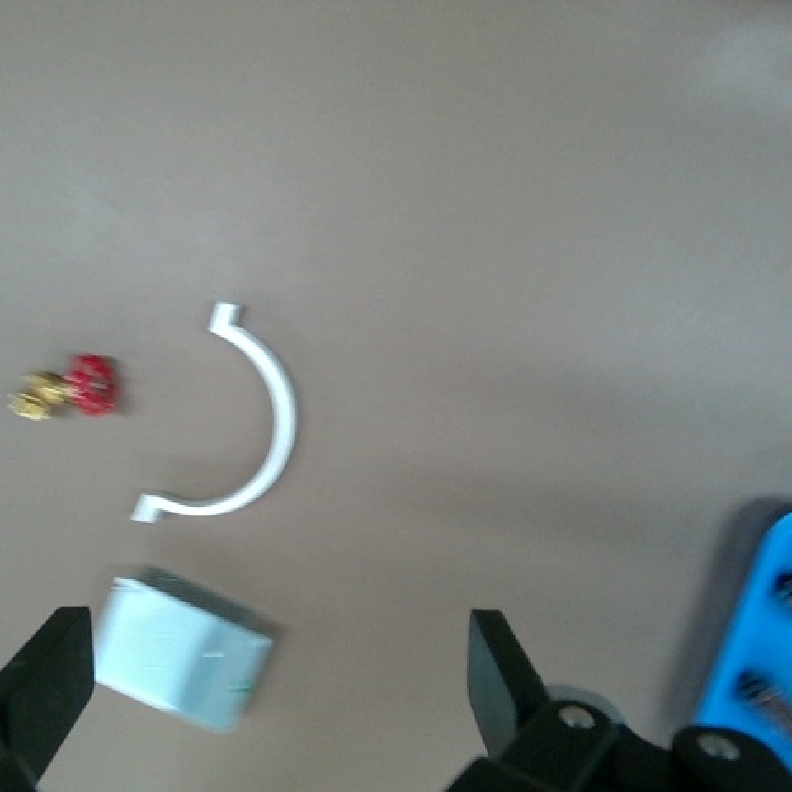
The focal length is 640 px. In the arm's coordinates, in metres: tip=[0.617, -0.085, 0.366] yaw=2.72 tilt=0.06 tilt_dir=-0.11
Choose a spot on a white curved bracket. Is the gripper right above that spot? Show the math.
White curved bracket: pixel (152, 504)
Spot straight below the gripper: (335, 429)
Offset right in the image ≈ -0.153 m
Offset up in the image ≈ -0.058 m
Image right, in the arm's axes = (cos(yaw), sin(yaw)) = (cos(2.72), sin(2.72)) = (-0.912, 0.409)
Image up, in the arm's axes = (-sin(yaw), cos(yaw)) = (-0.409, -0.912)
Move = offset right × image right + offset up × image up = -0.153 × (-0.912, 0.409) + (-0.058) × (-0.409, -0.912) = (0.163, -0.010) m
Target = tip + move = (0.617, -0.085) + (0.163, -0.010) = (0.780, -0.095) m
Length of the move = √(0.163² + (-0.010)²) = 0.163 m
Lined up (within 0.02 m)? 0.163 ≥ 0.02, so no
